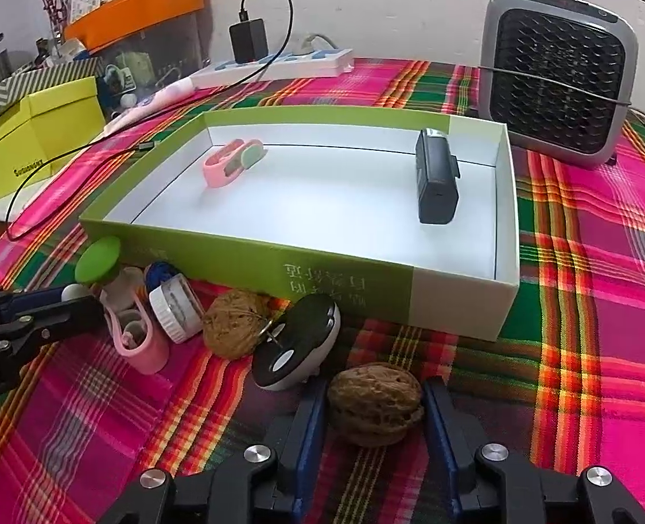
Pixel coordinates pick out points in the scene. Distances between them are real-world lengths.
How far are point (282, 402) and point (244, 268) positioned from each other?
0.060 meters

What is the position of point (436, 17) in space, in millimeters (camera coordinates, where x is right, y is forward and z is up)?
(166, 452, 406)

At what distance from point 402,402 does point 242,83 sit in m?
0.495

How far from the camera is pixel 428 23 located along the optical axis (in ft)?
1.522

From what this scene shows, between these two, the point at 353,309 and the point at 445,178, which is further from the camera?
the point at 445,178

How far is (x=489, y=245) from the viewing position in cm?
16.7

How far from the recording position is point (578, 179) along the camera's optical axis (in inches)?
7.96

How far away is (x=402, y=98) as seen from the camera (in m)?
0.336

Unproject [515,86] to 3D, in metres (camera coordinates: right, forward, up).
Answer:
(0.132, 0.204, 0.131)

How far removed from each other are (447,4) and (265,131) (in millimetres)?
420

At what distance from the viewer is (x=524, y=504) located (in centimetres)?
5.0

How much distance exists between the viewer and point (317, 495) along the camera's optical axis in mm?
100

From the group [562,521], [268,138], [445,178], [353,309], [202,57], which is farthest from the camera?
[202,57]

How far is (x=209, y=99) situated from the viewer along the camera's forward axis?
1.431 ft

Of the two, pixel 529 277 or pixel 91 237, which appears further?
pixel 91 237

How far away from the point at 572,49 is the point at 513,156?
0.099 m

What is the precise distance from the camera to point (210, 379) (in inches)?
5.44

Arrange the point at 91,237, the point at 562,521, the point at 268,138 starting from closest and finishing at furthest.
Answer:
the point at 562,521 → the point at 91,237 → the point at 268,138

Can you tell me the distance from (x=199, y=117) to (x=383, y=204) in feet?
0.603

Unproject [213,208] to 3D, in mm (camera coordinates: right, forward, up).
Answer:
(-73, 225, 36)

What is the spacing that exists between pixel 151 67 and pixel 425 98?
1.630 feet

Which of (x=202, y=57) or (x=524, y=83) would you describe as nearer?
(x=524, y=83)

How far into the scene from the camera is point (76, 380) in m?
0.147
